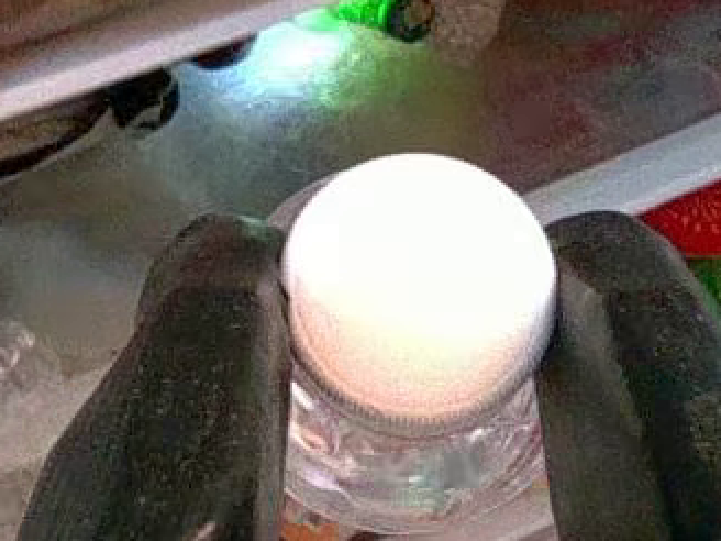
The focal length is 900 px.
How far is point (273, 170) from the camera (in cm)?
52.8
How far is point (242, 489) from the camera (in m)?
0.060
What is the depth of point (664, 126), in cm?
47.5
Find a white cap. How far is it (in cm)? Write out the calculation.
Position in the image: (418, 262)
Edge pixels: (403, 157), (440, 431)
Apparent size = √((440 - 403)² + (431 - 157)²) = 276 px
Real size ≈ 2.7 cm
Distance from the camera = focal length × real size / apparent size = 900 × 2.7 / 276 = 8.8 cm
